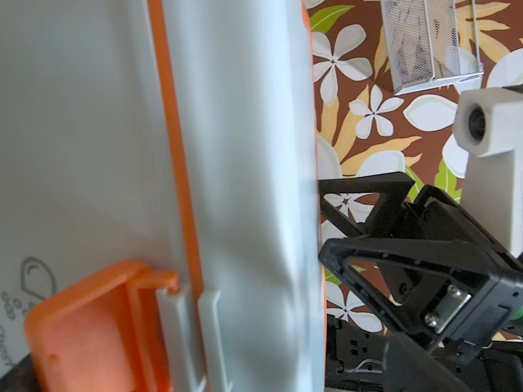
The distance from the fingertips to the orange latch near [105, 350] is 3.5 centimeters.
